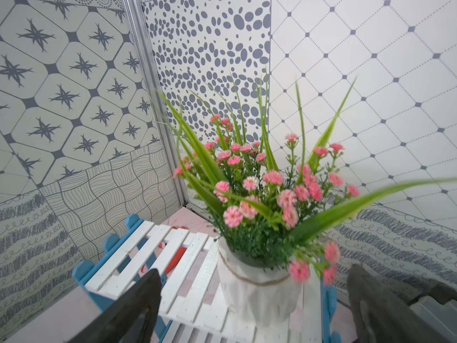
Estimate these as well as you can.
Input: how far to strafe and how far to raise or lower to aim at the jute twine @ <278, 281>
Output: Right by 2.0 centimeters, then down by 5.9 centimeters.
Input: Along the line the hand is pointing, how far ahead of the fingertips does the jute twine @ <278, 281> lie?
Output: 3.9 centimeters.
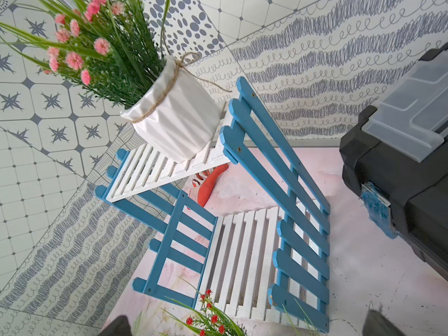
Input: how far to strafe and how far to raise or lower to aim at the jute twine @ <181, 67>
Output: Left by 7.1 centimeters, then up by 8.4 centimeters.
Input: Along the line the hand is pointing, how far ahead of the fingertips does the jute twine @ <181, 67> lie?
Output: 22.7 centimeters.
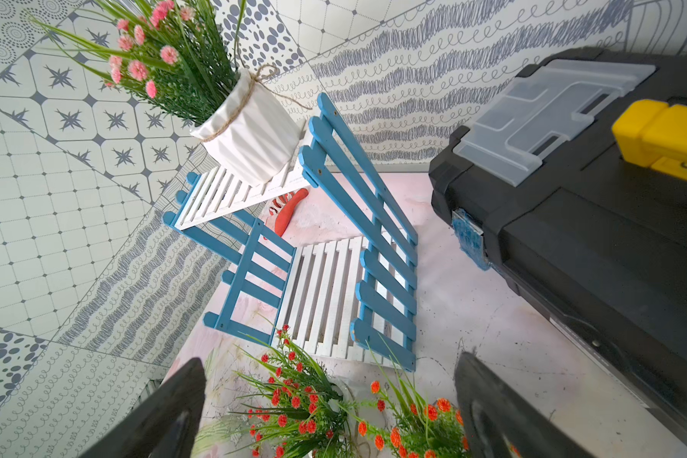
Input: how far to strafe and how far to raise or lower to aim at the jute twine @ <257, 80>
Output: Left by 7.2 centimeters, then up by 9.2 centimeters.
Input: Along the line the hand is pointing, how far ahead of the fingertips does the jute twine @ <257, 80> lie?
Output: 22.6 centimeters.
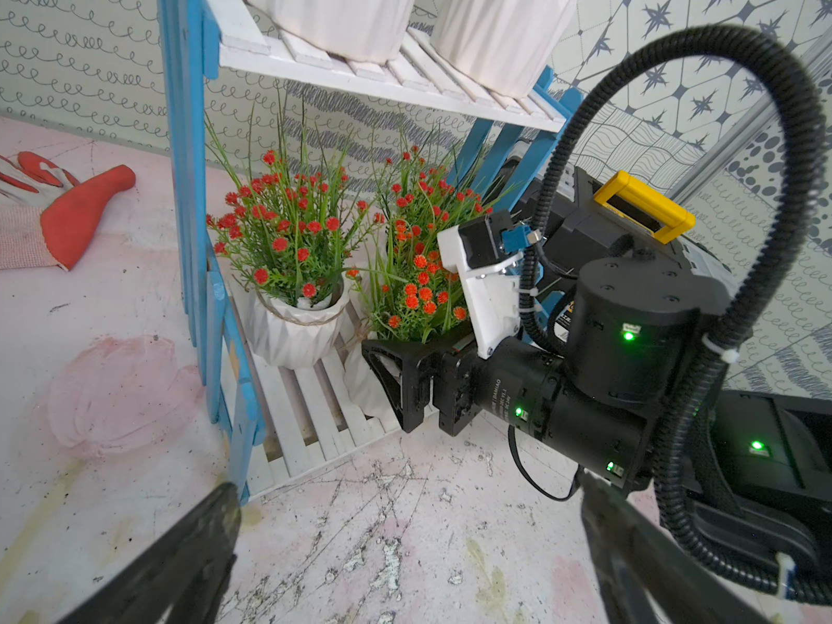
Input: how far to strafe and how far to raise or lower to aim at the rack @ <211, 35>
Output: Left by 8.1 centimeters, then up by 11.5 centimeters.
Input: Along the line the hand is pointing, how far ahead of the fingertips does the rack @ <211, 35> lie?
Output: 11.1 centimeters.
